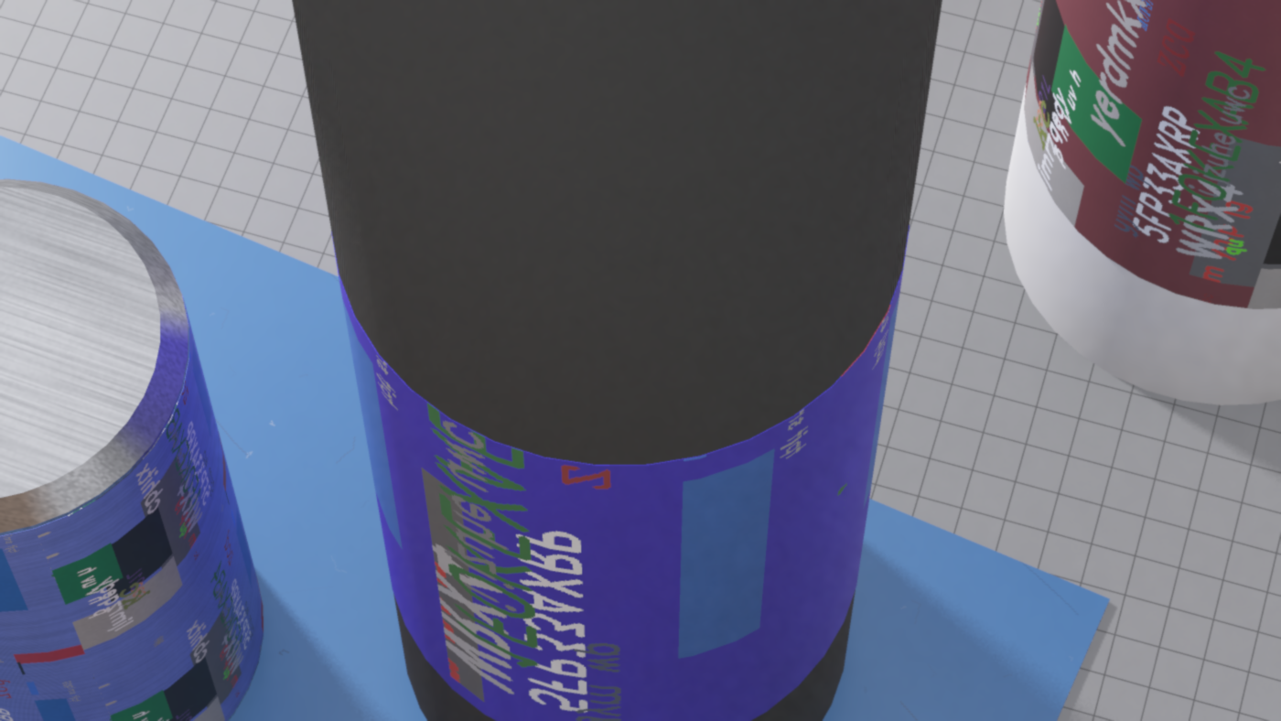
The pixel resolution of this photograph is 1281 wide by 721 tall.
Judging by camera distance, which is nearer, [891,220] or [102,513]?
[891,220]

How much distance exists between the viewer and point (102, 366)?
49.6cm

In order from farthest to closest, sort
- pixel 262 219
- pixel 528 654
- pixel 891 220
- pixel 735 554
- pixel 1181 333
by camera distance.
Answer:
pixel 262 219 > pixel 1181 333 > pixel 528 654 > pixel 735 554 > pixel 891 220

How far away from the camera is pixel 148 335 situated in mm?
499

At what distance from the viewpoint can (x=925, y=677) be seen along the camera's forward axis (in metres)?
0.602

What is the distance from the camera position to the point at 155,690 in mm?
558

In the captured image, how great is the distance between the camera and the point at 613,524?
469mm

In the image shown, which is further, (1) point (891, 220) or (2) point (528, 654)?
(2) point (528, 654)

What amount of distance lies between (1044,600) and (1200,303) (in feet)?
0.217

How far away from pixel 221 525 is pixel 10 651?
0.143ft

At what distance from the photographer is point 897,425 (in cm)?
63.0

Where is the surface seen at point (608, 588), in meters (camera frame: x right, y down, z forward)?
(-0.005, 0.036, 0.489)

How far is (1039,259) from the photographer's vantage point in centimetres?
62.9

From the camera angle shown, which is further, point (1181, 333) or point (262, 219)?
point (262, 219)

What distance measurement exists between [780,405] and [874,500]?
17.6cm

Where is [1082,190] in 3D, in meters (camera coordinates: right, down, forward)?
(0.085, -0.033, 0.594)

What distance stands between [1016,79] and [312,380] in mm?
166

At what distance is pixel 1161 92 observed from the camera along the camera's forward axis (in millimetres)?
549

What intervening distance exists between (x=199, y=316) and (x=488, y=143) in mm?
269

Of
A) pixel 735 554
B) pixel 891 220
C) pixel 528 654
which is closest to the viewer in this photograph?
pixel 891 220

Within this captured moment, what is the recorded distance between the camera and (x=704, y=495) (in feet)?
1.521

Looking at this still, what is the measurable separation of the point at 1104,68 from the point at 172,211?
8.12 inches

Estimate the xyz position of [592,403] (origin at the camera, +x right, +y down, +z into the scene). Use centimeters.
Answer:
(-0.7, 0.6, 43.4)
